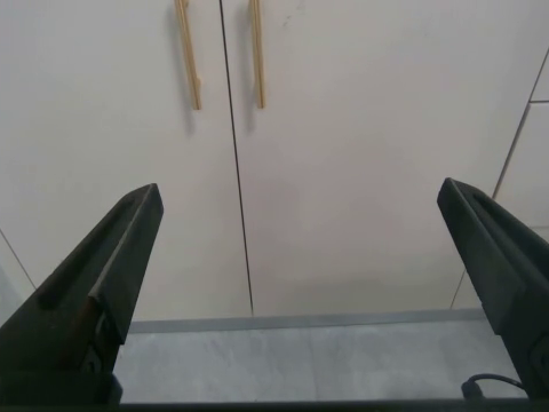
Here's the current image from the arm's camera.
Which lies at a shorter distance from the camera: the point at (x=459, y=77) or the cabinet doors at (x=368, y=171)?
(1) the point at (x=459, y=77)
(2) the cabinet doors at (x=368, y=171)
1
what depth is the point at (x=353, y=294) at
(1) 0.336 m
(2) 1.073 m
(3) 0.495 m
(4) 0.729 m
4
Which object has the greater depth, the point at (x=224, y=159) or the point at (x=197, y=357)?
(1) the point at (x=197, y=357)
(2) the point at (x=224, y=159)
1
